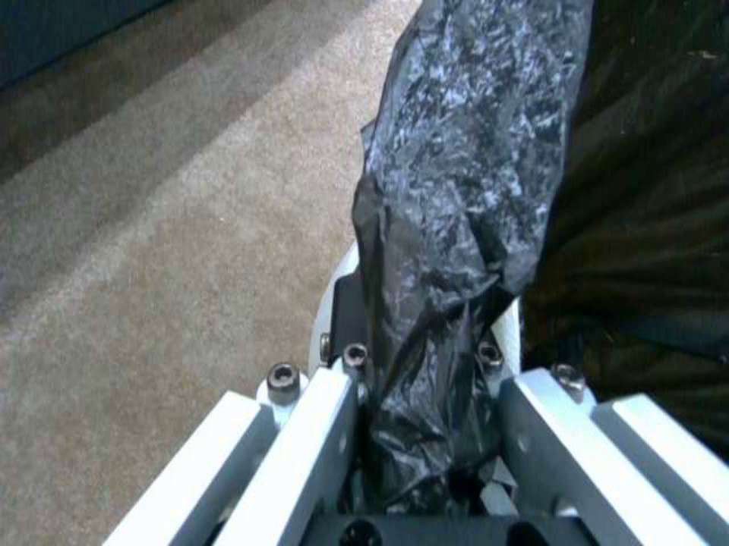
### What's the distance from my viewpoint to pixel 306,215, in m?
0.537 m

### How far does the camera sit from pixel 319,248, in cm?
52.0 cm

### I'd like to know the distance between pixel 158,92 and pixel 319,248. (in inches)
12.3 in

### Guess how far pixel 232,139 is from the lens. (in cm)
56.2 cm

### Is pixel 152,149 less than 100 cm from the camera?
yes

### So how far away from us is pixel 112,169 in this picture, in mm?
494 mm

